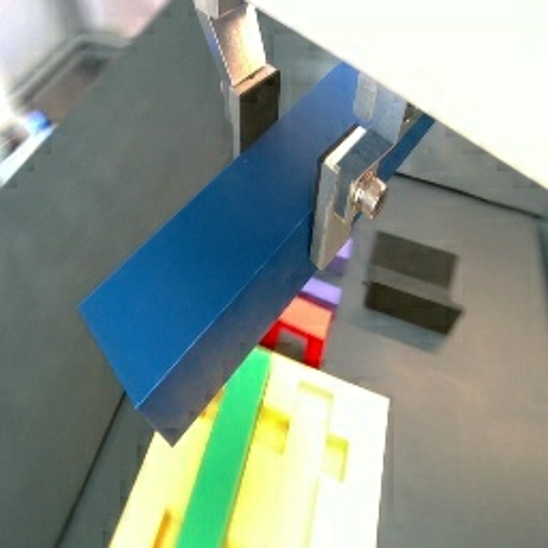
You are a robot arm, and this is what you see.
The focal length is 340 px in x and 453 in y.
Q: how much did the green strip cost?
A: can't tell from the photo.
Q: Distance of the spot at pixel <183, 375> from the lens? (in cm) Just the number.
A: 12.1
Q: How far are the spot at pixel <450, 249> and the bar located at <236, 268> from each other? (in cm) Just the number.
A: 50.5
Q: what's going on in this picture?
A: a gripper is holding a long blue block over a dark surface, with a yellow piece that has a green strip on it, plus red, purple and black blocks nearby.
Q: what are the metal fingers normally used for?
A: they're used for gripping and holding objects.
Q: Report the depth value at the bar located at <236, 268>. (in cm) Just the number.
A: 13.0
